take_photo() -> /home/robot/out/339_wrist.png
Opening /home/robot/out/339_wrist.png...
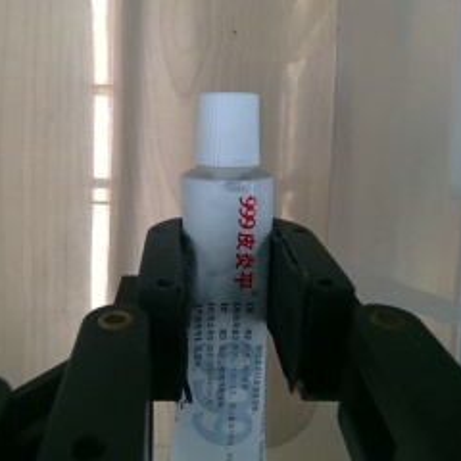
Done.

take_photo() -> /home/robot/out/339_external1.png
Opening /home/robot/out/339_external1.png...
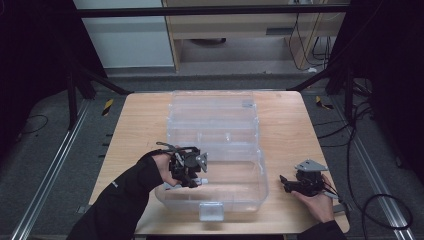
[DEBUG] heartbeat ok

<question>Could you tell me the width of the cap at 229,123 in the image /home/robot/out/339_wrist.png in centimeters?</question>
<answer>1.3 cm</answer>
